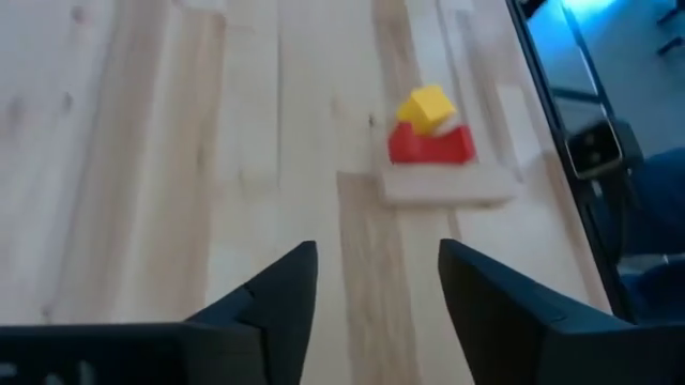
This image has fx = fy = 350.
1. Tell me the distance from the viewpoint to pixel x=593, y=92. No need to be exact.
65in
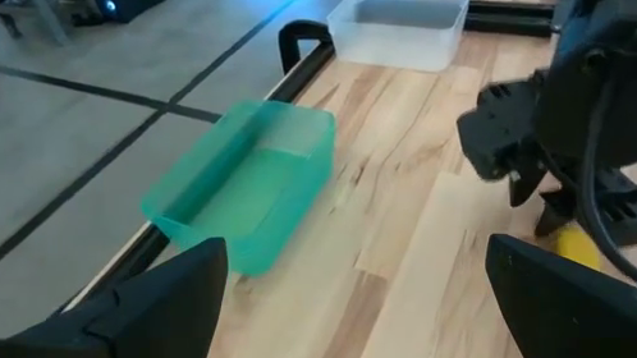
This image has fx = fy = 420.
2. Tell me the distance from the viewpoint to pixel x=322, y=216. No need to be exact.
17in
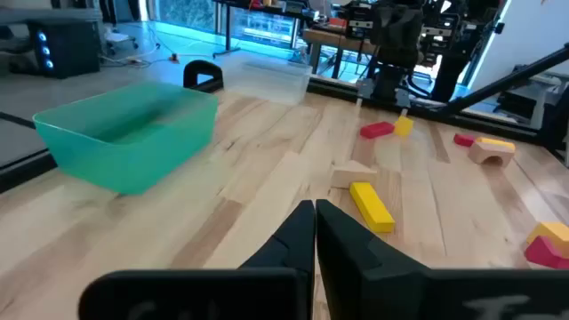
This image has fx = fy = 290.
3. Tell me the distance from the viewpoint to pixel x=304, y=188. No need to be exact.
15in
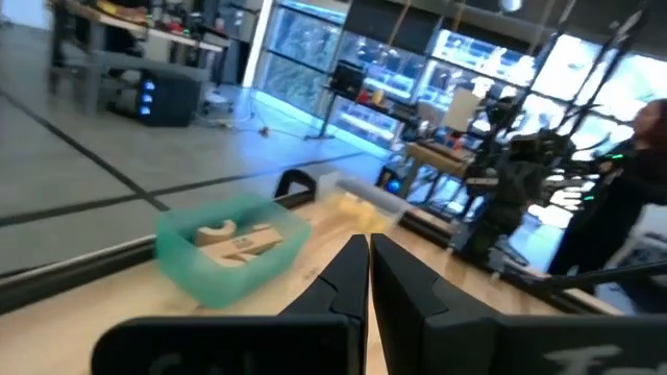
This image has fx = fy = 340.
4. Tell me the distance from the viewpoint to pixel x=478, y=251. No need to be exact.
29in
